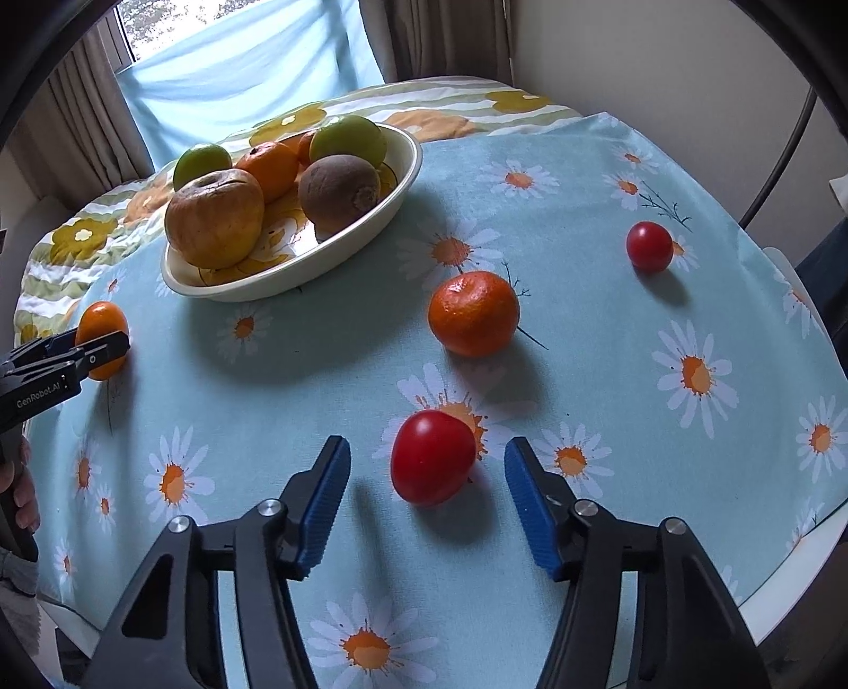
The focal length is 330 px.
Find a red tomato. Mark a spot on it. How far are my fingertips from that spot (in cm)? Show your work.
Where the fingertips would meet: pixel (427, 451), depth ≈ 12.9 cm
Red tomato: pixel (432, 458), depth ≈ 10.5 cm
Ahead = object depth - fingertip depth = 10.5 - 12.9 = -2.4 cm
Right of the fingertips ≈ 0.1 cm
Down from the fingertips ≈ -0.4 cm
Straight-line distance = √(ahead² + right² + down²) = √((-2.4)² + 0.1² + (-0.4)²) = 2.4 cm
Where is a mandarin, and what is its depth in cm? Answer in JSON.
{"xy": [474, 313], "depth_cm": 12.3}
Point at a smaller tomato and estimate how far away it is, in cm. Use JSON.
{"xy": [649, 246], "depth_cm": 14.5}
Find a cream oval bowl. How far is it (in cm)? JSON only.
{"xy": [238, 292], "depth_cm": 14.3}
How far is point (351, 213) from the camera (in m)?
0.165
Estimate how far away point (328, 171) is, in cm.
15.9
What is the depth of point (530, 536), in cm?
8.1
